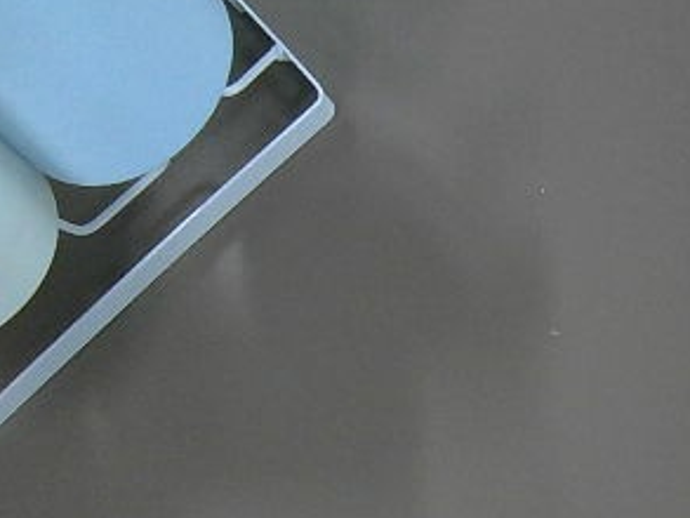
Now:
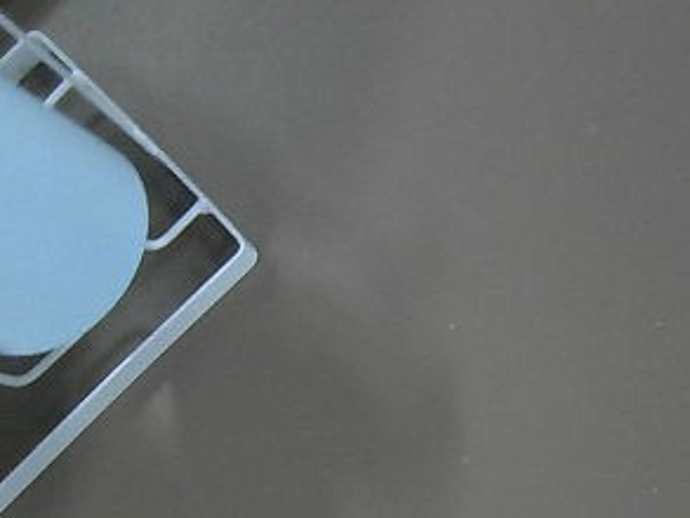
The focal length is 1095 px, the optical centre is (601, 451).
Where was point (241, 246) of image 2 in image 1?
[319, 96]
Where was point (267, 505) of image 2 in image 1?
[340, 373]
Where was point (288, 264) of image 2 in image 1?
[367, 119]
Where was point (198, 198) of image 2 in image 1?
[275, 44]
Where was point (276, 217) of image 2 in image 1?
[356, 68]
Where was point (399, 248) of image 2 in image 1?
[488, 104]
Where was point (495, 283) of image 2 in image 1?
[590, 145]
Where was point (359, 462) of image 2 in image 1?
[439, 331]
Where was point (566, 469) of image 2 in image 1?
[660, 347]
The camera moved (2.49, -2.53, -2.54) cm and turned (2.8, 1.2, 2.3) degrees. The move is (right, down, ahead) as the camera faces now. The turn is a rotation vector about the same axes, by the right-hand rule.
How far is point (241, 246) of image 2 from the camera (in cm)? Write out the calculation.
In image 1: (319, 96)
Lens distortion: small
With the camera's turn undone = (319, 96) rotated by (-2.8, -1.2, -2.3) degrees = (286, 164)
Disparity in y = 164 − 246 = -82 px
Pixels from centre = 164 − 451 = -287 px
Depth = (focal length × move down − pixels from centre × move ahead) ÷ disparity = (1095 × (-2.53) − (-287) × (-2.54)) ÷ (-82) = (-2770.35 − 728.98) ÷ (-82) = -3499.33 ÷ (-82) = 42.7 cm
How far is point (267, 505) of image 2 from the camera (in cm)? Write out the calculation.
In image 1: (340, 373)
Lens distortion: small
With the camera's turn undone = (340, 373) rotated by (-2.8, -1.2, -2.3) degrees = (314, 437)
Disparity in y = 437 − 505 = -68 px
Pixels from centre = 437 − 451 = -14 px
Depth = (focal length × move down − pixels from centre × move ahead) ÷ disparity = (1095 × (-2.53) − (-14) × (-2.54)) ÷ (-68) = (-2770.35 − 35.56) ÷ (-68) = -2805.91 ÷ (-68) = 41.3 cm
